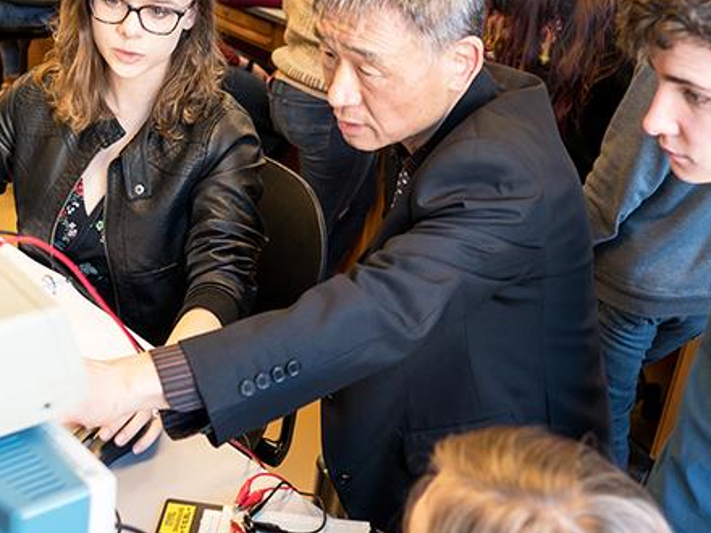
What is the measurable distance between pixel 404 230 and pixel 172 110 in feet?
2.22

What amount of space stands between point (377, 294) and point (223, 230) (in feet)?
2.18

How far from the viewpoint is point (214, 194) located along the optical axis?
1.82 meters

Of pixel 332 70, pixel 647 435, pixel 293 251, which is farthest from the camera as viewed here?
pixel 647 435

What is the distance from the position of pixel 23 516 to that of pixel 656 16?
80cm

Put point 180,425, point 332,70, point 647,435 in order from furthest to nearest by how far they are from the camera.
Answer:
point 647,435, point 332,70, point 180,425

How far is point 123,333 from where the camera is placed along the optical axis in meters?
1.54

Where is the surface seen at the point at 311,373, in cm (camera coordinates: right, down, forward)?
(-5, 11, 115)

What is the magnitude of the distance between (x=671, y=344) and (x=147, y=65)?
121 centimetres

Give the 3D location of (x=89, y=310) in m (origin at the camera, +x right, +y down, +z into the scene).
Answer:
(-0.39, 0.07, 1.61)

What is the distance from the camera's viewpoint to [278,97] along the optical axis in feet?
9.70

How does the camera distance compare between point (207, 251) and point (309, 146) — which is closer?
point (207, 251)

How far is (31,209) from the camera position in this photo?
1921 mm

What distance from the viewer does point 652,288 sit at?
2110mm

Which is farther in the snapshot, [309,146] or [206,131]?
[309,146]

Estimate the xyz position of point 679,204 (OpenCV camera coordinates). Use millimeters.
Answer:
(613, -118, 2046)

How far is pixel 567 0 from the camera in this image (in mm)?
2268

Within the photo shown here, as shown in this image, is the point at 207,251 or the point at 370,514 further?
the point at 207,251

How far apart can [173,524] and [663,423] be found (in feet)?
5.75

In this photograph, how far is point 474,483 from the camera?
86 cm

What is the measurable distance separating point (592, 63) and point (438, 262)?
1228 mm

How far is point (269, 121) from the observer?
3.01 meters

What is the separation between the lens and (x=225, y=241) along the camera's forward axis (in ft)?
5.84
